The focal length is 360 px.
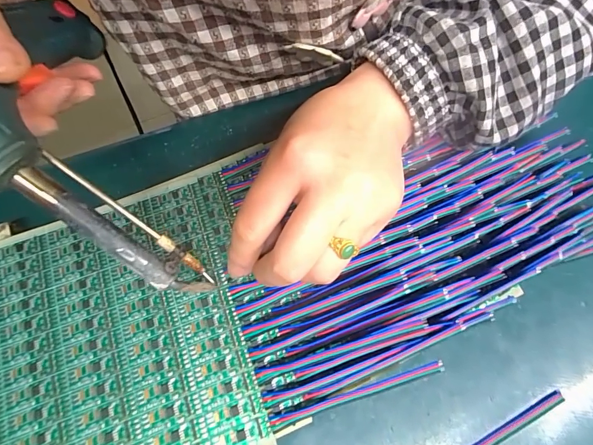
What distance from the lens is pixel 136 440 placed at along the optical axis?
0.20 metres

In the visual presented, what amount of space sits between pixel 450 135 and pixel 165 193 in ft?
0.64

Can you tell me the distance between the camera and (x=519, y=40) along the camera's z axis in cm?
18.9

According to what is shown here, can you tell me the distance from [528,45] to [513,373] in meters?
0.19

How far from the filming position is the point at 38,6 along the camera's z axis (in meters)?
0.21

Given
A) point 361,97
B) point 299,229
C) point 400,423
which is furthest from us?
point 400,423

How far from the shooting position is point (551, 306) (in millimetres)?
226

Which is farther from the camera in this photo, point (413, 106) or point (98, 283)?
point (98, 283)

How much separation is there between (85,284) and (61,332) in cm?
2.8

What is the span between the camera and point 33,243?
0.23 meters

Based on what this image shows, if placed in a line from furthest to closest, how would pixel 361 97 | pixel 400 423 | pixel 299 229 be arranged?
pixel 400 423 → pixel 361 97 → pixel 299 229

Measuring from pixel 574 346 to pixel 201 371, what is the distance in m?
0.22

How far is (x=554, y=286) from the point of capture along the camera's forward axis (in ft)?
0.75

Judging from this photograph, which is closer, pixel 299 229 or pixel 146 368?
pixel 299 229

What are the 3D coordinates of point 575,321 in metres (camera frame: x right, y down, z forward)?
(0.176, 0.061, 0.221)

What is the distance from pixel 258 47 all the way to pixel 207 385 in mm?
214

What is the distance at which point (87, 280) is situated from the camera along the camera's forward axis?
22.2cm

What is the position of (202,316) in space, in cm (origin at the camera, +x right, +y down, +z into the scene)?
(-5.5, 5.4, 21.5)

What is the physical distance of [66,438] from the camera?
20.0 cm

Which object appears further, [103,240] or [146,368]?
[146,368]

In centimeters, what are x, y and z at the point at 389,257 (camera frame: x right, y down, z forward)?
(5.7, 2.1, 21.5)

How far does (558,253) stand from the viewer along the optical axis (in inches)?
8.35

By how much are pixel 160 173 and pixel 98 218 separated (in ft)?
0.32
